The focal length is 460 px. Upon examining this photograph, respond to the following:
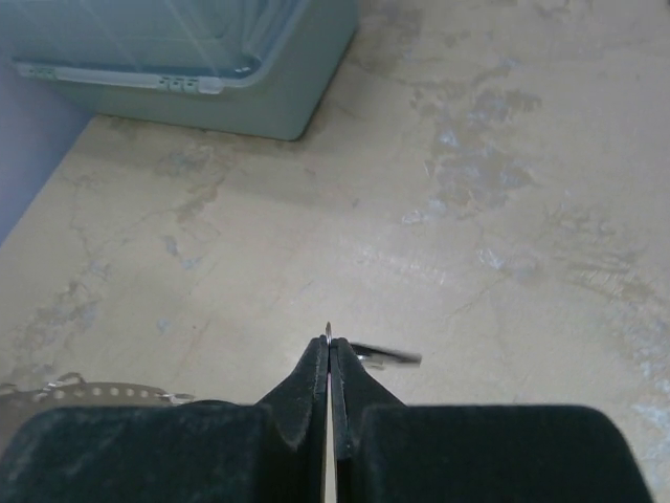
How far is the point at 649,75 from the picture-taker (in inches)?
15.50

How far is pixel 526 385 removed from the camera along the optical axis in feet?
1.066

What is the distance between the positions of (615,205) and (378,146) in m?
0.220

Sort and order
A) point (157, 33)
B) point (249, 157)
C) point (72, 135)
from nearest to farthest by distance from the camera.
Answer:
point (157, 33), point (249, 157), point (72, 135)

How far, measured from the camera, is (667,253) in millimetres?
329

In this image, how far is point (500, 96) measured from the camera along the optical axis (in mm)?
439

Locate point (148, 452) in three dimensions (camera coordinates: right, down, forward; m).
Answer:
(-0.013, 0.014, 0.032)

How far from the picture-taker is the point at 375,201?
43.9 cm

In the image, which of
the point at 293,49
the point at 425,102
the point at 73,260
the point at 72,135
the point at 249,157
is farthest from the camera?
the point at 72,135

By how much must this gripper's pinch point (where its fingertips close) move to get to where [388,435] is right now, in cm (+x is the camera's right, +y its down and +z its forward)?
(0.6, -1.4, -11.4)

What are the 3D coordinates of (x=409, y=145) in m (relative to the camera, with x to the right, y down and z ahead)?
(0.074, -0.105, 0.452)

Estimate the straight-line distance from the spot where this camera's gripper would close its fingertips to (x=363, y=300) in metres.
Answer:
0.253

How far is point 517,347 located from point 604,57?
0.287m

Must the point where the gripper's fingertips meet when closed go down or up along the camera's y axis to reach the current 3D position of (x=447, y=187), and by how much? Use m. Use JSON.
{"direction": "up", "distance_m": 0.087}

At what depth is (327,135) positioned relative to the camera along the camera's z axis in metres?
0.496

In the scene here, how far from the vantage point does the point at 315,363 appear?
0.372ft

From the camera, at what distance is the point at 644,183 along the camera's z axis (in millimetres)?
356

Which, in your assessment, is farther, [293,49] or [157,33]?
[293,49]

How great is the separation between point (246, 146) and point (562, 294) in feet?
1.217

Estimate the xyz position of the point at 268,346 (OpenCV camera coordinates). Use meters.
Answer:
(-0.060, 0.086, 0.412)

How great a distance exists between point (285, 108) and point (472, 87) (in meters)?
0.189

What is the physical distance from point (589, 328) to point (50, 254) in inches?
23.97

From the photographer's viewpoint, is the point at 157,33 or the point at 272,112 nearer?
the point at 157,33

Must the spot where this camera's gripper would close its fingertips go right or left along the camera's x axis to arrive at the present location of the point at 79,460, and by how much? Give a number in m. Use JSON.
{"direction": "left", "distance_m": 0.017}

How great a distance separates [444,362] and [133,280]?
1.156 feet

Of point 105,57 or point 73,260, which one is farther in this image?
point 73,260

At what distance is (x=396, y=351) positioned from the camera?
36.9 centimetres
